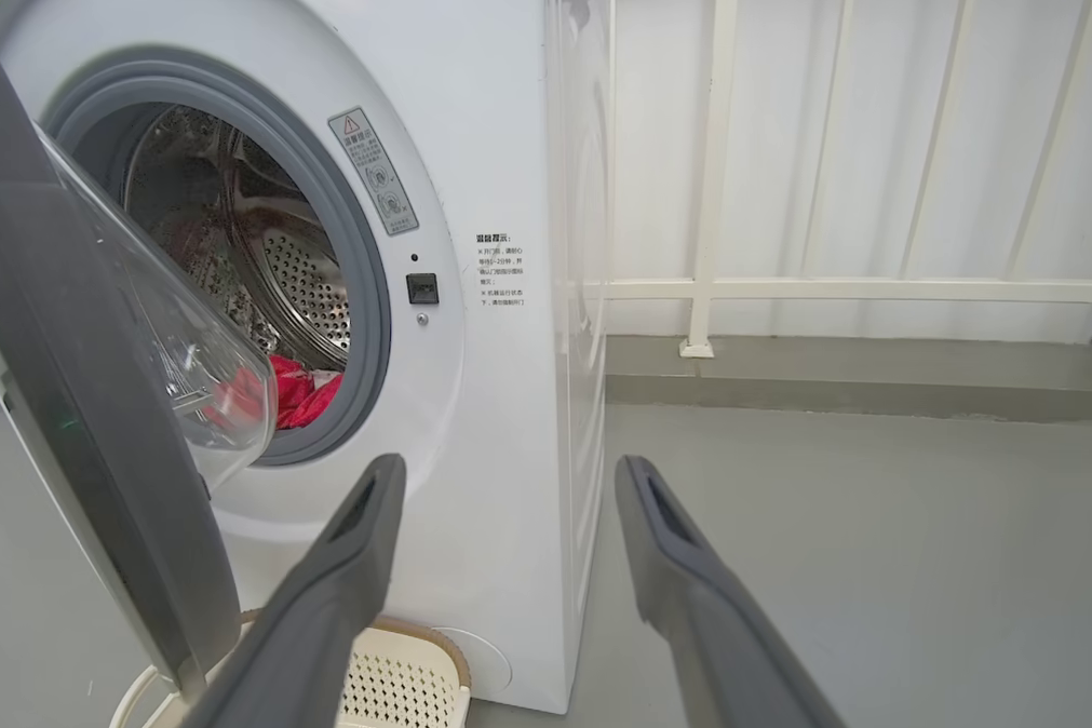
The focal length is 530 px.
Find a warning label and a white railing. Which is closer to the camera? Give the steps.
Warning label: pixel (351, 129), depth: about 33.3 cm
White railing: pixel (702, 288), depth: about 105.5 cm
Depths: 33.3 < 105.5
Answer: warning label
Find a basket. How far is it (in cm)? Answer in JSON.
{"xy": [404, 704], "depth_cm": 51.8}
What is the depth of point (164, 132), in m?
0.497
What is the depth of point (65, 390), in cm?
16.7
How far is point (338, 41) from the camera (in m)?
0.306
